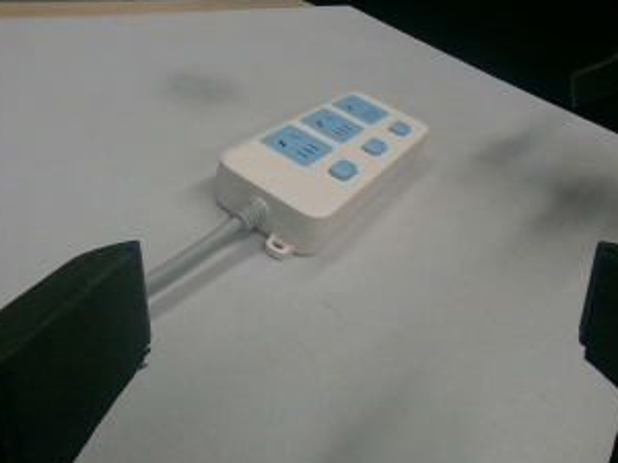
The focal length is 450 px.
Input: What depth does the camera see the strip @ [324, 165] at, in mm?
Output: 254
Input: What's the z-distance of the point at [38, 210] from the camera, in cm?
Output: 22.2
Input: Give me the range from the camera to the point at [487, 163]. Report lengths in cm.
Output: 37.1
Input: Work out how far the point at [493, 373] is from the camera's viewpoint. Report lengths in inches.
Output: 8.2
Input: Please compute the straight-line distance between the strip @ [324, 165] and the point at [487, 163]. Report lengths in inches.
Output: 7.2
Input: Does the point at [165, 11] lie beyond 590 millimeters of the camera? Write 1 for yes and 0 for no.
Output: 0
